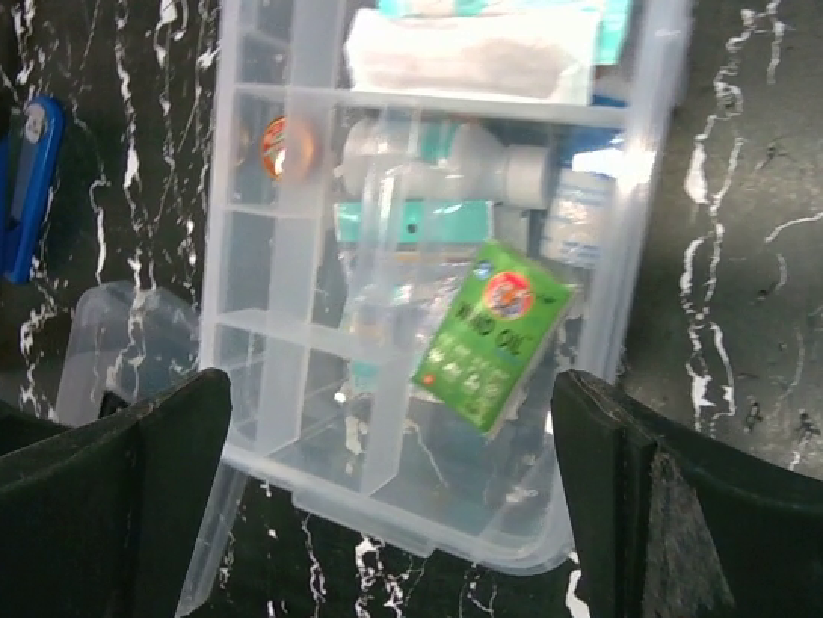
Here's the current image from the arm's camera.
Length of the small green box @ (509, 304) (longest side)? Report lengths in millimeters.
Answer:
56 millimeters
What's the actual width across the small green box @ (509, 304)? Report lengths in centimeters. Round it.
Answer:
3 centimeters
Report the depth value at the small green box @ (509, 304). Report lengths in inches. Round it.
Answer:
7 inches
